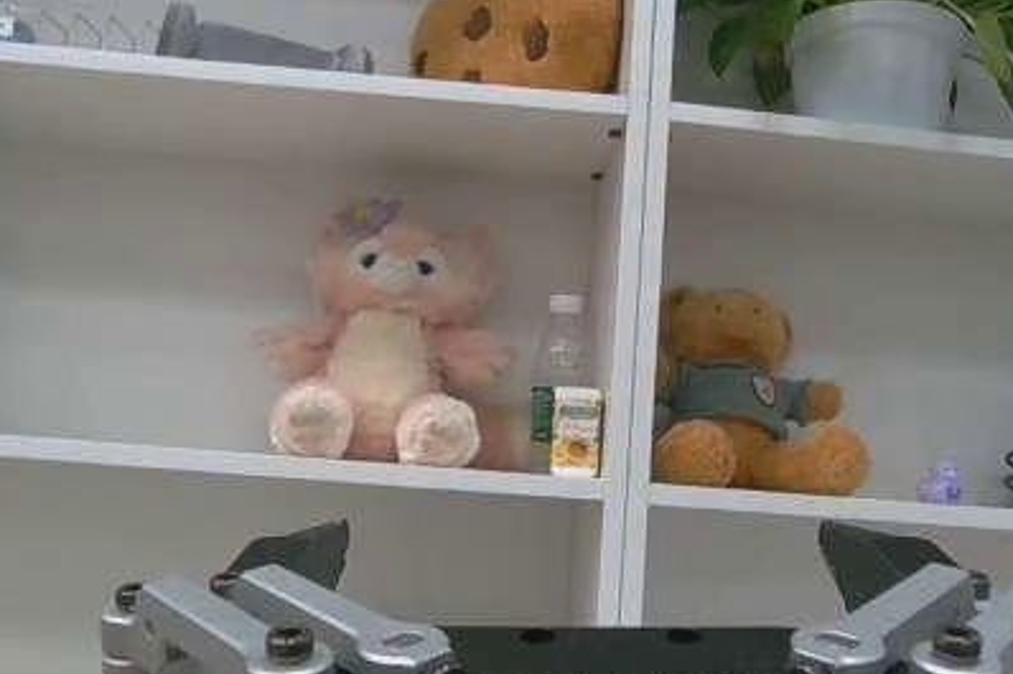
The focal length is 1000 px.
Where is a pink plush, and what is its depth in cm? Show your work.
Pixel: (383, 367)
Edge pixels: (302, 325), (500, 339)
Apparent size = √((500 - 302)² + (339 - 325)²) = 198 px
True size ≈ 19.5 cm
Distance = focal length · true size / apparent size = 1000 · 19.5 / 198 = 98.5 cm
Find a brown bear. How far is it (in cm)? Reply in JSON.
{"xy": [729, 408], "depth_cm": 99.0}
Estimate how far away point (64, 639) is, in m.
1.020
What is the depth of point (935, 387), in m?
1.151
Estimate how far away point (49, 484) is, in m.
1.038
